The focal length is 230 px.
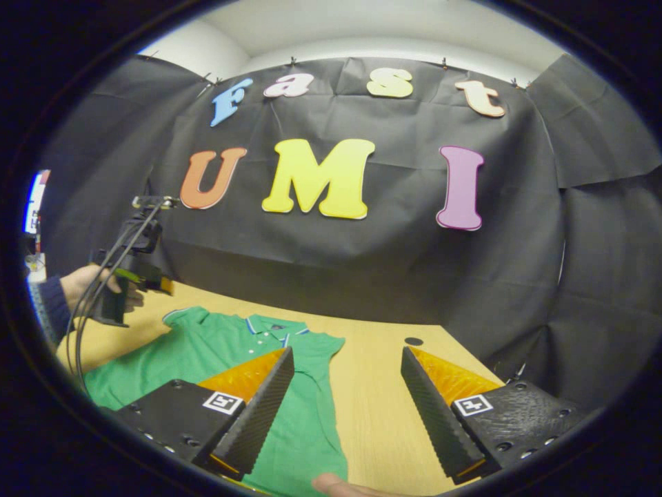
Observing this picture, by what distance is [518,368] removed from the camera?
18.67 inches

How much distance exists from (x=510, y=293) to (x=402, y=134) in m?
0.732

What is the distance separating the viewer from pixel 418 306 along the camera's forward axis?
66.4cm

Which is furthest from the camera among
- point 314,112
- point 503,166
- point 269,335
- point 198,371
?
point 314,112

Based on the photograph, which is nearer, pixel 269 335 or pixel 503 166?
pixel 269 335

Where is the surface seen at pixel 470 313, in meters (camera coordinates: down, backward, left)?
(0.245, -0.595, -0.458)

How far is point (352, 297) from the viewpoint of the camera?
27.24 inches

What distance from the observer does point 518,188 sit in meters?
0.536

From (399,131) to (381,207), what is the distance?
35.6cm

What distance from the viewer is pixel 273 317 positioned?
64.8cm

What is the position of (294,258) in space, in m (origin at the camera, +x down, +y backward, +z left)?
(0.036, -0.694, 0.115)

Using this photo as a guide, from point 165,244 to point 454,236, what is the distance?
115.3cm

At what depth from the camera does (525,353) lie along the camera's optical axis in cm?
47.0

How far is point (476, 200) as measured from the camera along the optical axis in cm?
57.2

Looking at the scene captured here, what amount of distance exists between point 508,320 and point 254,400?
79.4 cm

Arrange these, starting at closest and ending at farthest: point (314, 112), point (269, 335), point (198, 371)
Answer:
point (198, 371) < point (269, 335) < point (314, 112)

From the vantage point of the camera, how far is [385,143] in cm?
68.0

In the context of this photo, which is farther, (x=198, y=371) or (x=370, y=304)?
(x=370, y=304)

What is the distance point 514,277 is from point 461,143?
0.562 m

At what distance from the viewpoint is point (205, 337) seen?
419 mm

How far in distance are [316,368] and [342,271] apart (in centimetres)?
35.9

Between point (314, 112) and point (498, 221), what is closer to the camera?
point (498, 221)

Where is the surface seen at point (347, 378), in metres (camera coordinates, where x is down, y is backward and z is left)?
(0.286, -0.359, -0.025)
